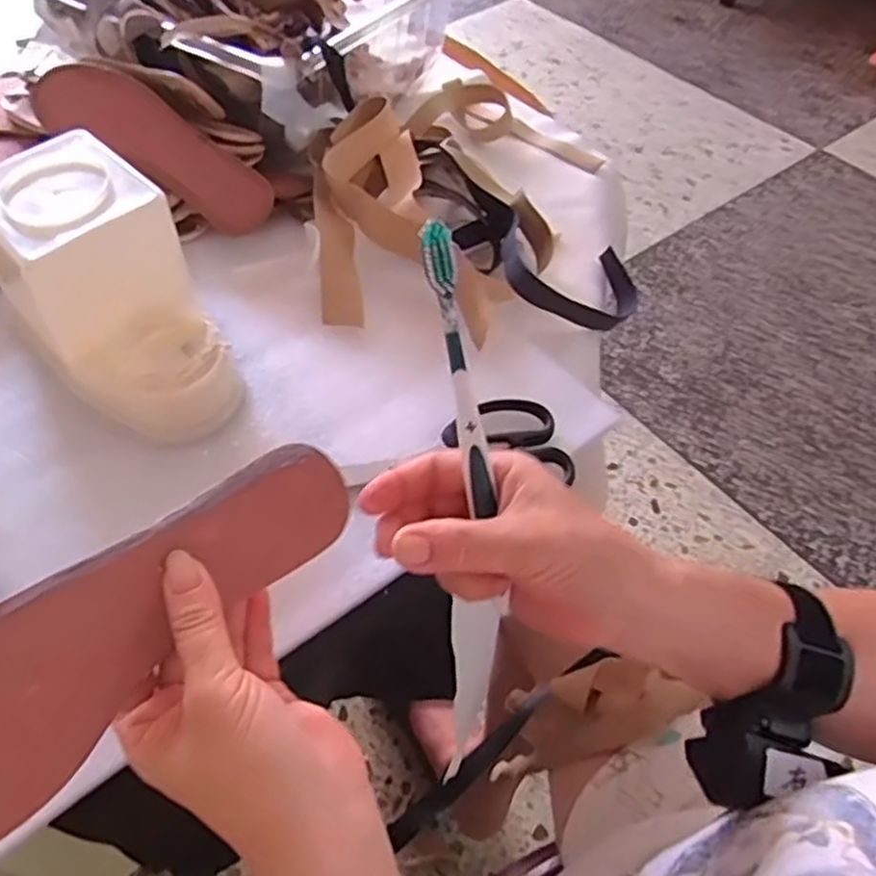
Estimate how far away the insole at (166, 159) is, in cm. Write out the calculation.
Edge pixels: (42, 76), (272, 210)
Actual span ≈ 21.3 cm
Apparent span = √((272 − 42)² + (210 − 76)²) = 266 px
Focal length ≈ 720 px
Depth = focal length × actual span ÷ apparent span = 720 × 21.3 ÷ 266 = 57.7 cm
